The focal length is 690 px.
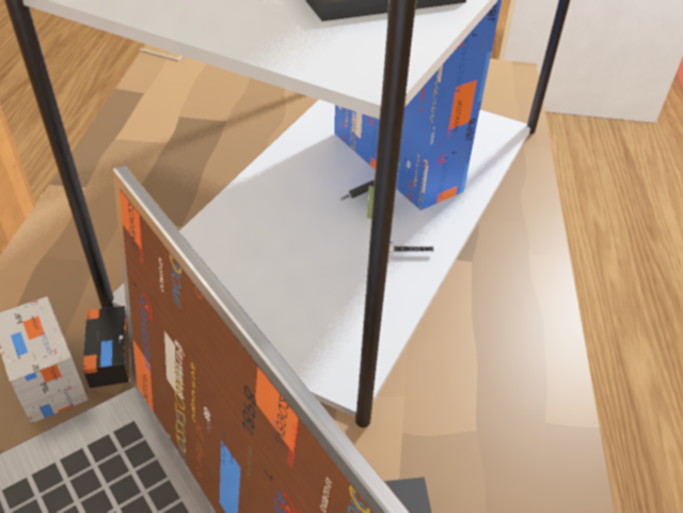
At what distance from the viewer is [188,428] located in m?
0.446

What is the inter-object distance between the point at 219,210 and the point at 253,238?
55mm

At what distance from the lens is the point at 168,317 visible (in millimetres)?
409

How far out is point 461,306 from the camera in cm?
61.7

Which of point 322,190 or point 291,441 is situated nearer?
point 291,441

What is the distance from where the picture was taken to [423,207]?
697 millimetres

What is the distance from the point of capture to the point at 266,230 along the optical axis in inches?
26.39

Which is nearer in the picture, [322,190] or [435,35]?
[435,35]

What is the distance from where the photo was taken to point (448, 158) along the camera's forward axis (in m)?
0.672

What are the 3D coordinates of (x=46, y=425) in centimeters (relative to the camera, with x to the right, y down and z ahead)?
(-21.7, 12.5, 52.1)

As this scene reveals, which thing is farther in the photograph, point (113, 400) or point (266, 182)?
point (266, 182)

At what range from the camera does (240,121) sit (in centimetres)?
81.7

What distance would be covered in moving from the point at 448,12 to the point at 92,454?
380 mm

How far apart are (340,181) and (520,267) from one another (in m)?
0.208

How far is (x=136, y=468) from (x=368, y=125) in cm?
40.6

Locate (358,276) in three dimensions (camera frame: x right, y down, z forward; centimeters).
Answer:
(1.5, 1.8, 62.9)

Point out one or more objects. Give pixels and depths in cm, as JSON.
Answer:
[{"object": "bolt", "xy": [410, 248], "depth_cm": 64.5}, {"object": "box", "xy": [37, 359], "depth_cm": 49.8}]

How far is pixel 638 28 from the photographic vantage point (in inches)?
85.08
